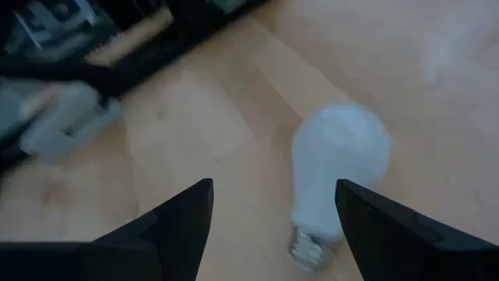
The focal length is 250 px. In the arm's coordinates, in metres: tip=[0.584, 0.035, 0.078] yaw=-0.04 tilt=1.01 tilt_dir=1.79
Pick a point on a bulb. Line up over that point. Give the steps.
Bulb: pixel (341, 137)
Going straight down, the gripper lands at: (301, 217)
Error right in the picture ≈ 0.032 m
Error up in the picture ≈ 0.037 m
Picture right, in the arm's axes = (cos(yaw), sin(yaw)) = (cos(-0.04), sin(-0.04)) = (0.999, -0.040)
Picture up, in the arm's axes = (-sin(yaw), cos(yaw)) = (0.040, 0.999)
Move = error right · picture right + error up · picture up = 0.032 · (0.999, -0.040) + 0.037 · (0.040, 0.999) = (0.033, 0.036) m
Target = tip + move = (0.584, 0.035) + (0.033, 0.036) = (0.617, 0.071) m
Length of the move = √(0.033² + 0.036²) = 0.049 m
Lined up before moving (within 0.02 m)? 0.049 ≥ 0.02, so no
